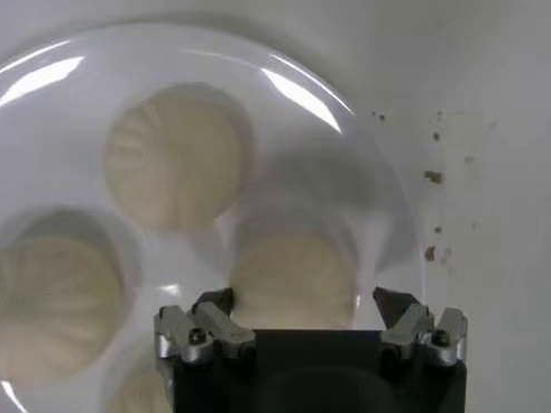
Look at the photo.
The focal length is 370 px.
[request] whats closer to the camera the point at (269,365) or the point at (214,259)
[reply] the point at (269,365)
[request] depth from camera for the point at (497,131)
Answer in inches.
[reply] 10.7 inches
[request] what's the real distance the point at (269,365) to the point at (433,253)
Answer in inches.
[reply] 6.7 inches
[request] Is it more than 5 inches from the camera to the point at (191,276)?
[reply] yes
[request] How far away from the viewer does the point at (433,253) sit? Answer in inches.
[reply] 10.3 inches
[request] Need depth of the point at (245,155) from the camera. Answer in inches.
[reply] 9.3 inches
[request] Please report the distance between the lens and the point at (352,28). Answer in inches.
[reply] 10.1 inches
